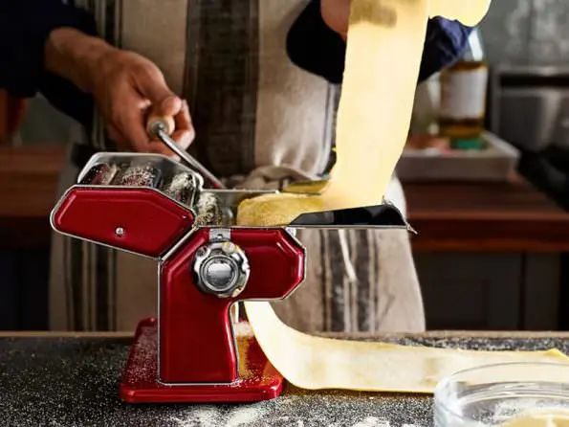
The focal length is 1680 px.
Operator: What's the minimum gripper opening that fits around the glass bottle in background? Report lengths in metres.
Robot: 0.07 m, roughly.
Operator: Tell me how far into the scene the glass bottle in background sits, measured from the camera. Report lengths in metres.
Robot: That's 2.58 m.
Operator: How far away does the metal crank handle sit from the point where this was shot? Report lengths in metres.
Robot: Around 1.67 m.
